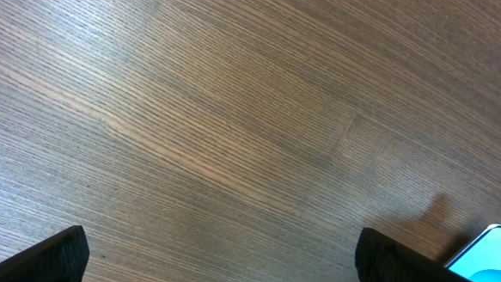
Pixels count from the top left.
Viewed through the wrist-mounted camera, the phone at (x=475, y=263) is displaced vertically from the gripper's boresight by 12.9 centimeters down.
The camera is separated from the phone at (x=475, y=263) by 24.3 centimeters.
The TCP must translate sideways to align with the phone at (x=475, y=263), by 22.0 centimeters to the right.
